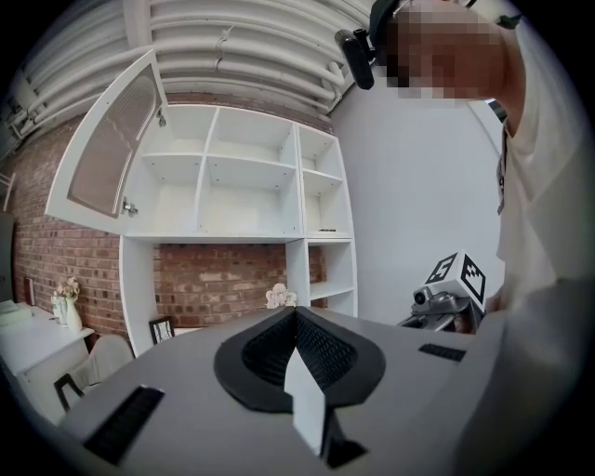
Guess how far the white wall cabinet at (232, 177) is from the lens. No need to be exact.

62 centimetres or so.

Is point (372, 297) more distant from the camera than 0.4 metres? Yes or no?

yes

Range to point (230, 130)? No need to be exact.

That's 64 centimetres.

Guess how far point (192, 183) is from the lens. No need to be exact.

It's roughly 61 centimetres from the lens.

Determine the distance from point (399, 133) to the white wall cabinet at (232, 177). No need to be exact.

That's roughly 107 centimetres.

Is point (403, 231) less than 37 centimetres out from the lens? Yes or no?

no

